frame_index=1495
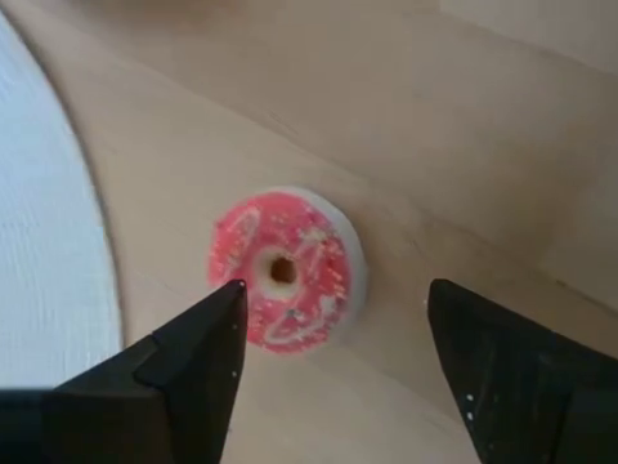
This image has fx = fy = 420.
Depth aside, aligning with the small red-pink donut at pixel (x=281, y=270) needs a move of 19 mm to the left and 1 mm up.
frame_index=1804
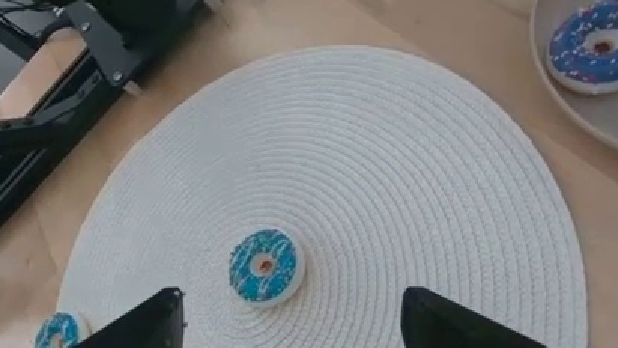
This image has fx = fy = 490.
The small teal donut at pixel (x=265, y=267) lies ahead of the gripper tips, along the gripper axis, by 177 mm.
